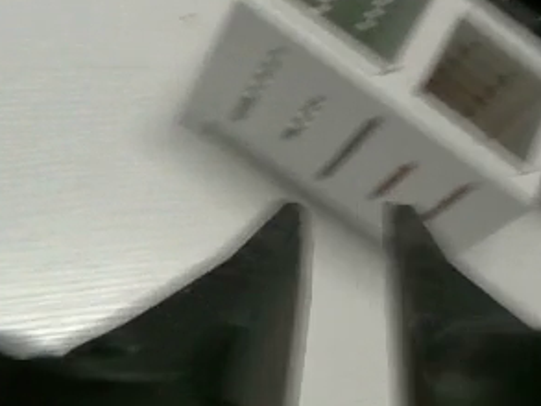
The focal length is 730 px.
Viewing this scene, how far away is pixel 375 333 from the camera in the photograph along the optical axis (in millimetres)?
456

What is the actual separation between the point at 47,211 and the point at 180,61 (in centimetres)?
13.1

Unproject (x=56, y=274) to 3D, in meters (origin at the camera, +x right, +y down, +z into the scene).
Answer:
(-0.113, 0.037, 0.412)

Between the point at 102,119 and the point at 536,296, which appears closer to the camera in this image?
the point at 102,119

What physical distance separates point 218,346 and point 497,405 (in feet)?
0.144

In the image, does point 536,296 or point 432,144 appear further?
point 536,296

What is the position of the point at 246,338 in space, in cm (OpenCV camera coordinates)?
(-0.3, 1.7, 9.5)

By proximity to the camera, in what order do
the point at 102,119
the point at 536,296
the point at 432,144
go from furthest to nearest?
the point at 536,296, the point at 102,119, the point at 432,144

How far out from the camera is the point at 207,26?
502 millimetres

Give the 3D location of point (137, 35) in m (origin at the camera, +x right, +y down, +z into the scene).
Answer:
(-0.086, -0.110, 0.482)

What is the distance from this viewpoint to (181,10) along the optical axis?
501 millimetres

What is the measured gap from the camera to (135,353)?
0.077 m

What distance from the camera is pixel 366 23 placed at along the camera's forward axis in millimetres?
452

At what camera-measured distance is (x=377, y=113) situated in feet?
1.225

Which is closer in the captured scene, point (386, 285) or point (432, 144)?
point (432, 144)

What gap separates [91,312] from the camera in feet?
1.343

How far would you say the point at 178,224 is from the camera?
0.443 metres

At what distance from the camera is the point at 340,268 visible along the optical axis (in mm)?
465

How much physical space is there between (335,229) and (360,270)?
0.031 m

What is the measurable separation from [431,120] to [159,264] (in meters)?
0.176

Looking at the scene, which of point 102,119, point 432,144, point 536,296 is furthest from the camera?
point 536,296

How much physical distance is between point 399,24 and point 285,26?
10.9 centimetres
